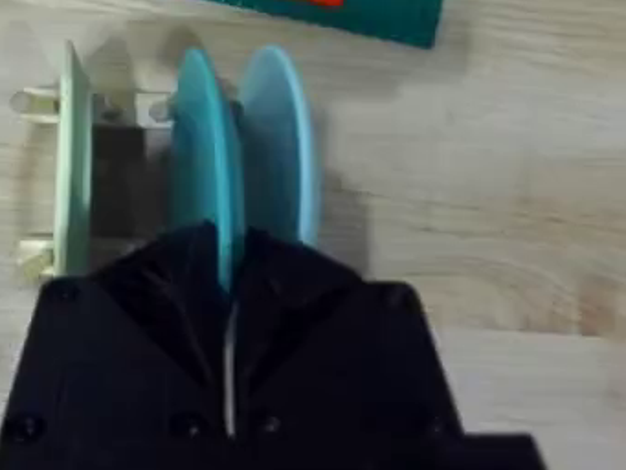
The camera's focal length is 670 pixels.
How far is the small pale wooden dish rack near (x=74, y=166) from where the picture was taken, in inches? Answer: Approximately 7.9 in.
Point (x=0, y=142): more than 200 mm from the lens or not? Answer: yes
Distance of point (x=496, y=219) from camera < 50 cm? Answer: yes
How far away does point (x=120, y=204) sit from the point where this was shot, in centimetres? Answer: The camera is 30.2 cm from point (x=120, y=204).
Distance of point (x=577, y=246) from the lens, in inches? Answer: Estimated at 13.8 in.
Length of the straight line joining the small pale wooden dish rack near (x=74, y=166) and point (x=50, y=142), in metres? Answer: It comes to 0.109 m.
